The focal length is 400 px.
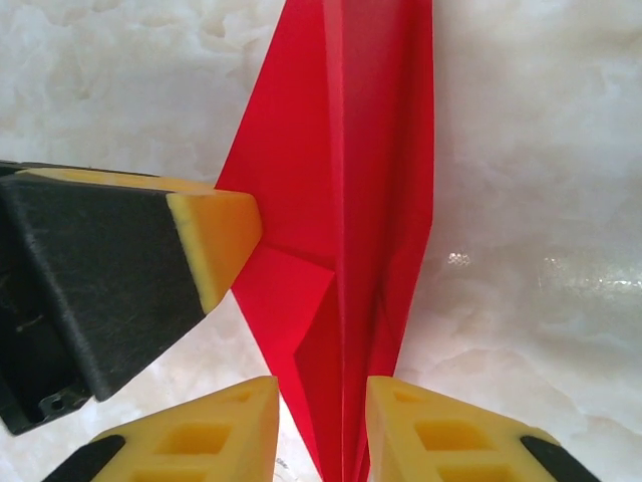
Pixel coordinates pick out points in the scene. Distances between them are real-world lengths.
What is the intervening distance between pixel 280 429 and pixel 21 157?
0.21 meters

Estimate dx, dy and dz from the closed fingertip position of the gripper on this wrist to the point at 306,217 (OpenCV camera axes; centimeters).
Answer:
(-0.6, -4.5, 4.6)

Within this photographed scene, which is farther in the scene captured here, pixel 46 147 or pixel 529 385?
pixel 46 147

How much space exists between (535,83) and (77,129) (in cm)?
21.1

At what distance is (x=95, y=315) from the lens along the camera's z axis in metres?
0.08

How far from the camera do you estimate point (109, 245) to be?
0.276ft

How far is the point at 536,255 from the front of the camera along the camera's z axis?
0.413 ft

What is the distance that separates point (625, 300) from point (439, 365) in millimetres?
60

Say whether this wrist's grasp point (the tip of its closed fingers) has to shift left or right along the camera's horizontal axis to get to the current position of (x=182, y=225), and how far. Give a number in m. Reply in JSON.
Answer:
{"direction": "left", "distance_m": 0.034}

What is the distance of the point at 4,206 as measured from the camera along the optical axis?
0.07 m

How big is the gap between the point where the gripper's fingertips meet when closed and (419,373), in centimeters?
5.9

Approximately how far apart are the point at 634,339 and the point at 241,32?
181 mm

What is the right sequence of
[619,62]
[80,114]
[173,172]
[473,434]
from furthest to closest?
1. [80,114]
2. [173,172]
3. [619,62]
4. [473,434]

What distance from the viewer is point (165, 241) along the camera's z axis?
9.2 centimetres

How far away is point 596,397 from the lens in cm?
12.0

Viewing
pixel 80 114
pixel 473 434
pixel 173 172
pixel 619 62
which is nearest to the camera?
pixel 473 434

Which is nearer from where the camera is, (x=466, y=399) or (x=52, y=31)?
(x=466, y=399)

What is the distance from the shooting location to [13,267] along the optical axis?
3.08 inches

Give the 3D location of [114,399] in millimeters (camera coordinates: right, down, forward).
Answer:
(-104, 77, 196)

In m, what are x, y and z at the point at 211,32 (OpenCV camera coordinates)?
(-0.048, -0.093, 0.172)

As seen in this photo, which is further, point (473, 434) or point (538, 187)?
point (538, 187)

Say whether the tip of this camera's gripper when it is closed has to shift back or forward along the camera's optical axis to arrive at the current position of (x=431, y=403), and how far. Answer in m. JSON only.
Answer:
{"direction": "back", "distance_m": 0.019}

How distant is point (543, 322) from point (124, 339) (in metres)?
0.12

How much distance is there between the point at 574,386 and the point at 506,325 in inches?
1.04

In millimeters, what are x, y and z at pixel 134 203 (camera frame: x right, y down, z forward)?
(-41, -9, 87)

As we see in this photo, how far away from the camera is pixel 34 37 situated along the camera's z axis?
215 mm

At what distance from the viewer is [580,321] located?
0.399 ft
